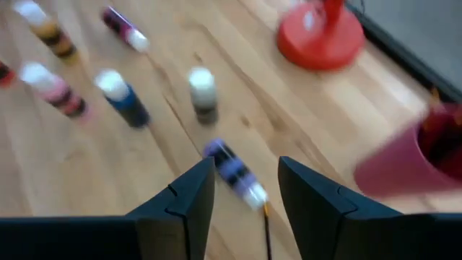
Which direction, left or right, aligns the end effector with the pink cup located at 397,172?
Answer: right
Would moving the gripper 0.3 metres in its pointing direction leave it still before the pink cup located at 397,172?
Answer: no
